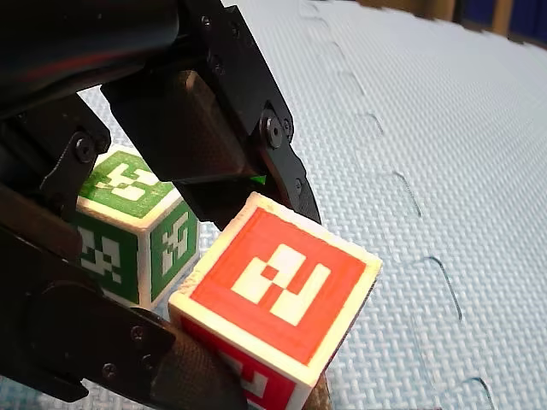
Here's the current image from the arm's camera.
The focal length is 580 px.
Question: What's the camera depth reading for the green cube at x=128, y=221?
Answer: about 146 millimeters

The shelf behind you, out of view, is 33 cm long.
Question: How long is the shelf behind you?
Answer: The shelf behind you is 33 cm long.

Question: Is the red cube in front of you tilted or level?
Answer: The red cube is tilted.

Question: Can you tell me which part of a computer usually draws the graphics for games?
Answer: The graphics card (GPU)

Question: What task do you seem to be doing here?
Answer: Picking up or moving a block

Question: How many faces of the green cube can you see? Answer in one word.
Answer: Three

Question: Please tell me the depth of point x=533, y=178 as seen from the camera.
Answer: about 256 millimeters

